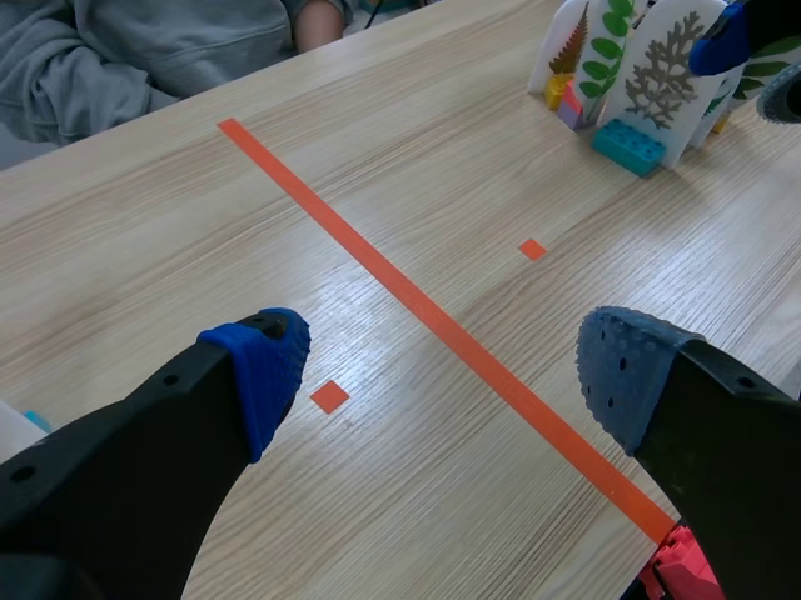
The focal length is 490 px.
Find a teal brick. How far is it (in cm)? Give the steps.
Position in the image: (630, 143)
Endpoints: (600, 130), (659, 165)
Size in the image = √((659 − 600)² + (165 − 130)²) = 69 px
Physical size ≈ 6.9 cm
Depth = focal length × physical size ÷ size in the image = 490 × 6.9 ÷ 69 = 49.0 cm
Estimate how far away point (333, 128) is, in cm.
52.4
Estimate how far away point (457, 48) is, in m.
0.627
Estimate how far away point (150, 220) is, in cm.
43.7
